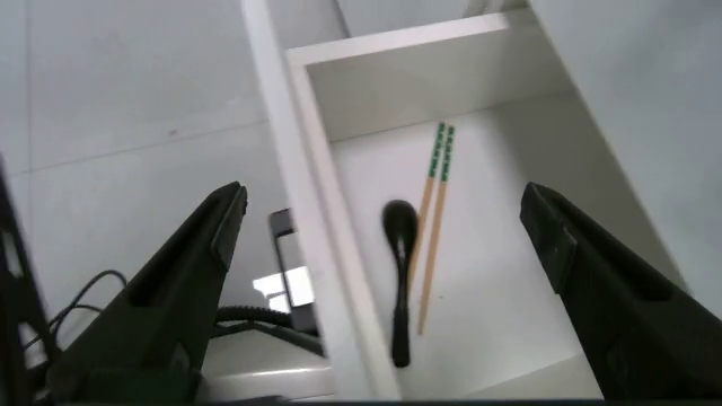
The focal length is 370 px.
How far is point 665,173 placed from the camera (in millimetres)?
220

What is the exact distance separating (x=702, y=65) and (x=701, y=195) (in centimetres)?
7.0

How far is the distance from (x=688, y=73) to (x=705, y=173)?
5.4cm

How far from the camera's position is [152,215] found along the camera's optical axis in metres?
0.712

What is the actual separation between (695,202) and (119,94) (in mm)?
908

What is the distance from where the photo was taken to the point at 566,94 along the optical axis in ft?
1.359

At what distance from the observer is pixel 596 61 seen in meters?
0.248

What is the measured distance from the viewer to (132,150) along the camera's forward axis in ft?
2.382

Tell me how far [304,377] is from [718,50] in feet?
1.576

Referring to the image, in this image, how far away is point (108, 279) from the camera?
2.183 feet

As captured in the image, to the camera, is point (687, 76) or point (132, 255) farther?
point (132, 255)

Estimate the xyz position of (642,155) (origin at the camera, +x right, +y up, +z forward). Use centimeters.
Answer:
(18.0, 3.0, 23.1)

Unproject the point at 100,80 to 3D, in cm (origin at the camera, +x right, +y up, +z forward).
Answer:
(-54.7, 26.0, 77.8)

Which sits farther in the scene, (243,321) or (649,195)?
(243,321)

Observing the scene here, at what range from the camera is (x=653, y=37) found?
20.6cm

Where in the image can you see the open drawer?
(316,193)

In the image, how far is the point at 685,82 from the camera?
195mm

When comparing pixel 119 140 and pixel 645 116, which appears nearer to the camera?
pixel 645 116
